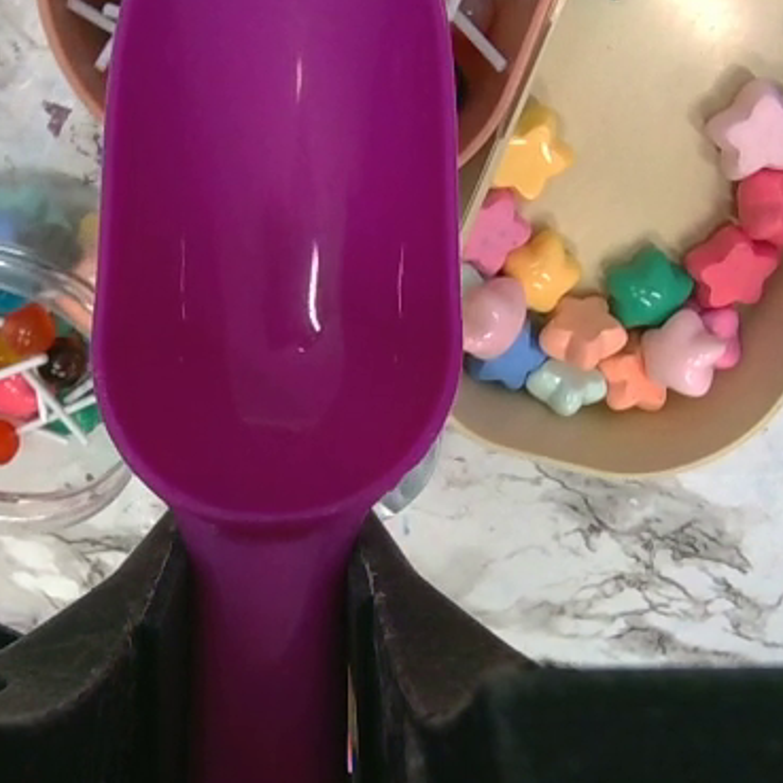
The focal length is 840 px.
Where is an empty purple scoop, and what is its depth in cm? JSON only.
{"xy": [279, 215], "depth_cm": 15.1}
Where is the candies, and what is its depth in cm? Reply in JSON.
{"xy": [650, 289], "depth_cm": 23.1}
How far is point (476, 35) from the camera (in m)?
0.181
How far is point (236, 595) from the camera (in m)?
0.116
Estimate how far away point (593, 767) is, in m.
0.031
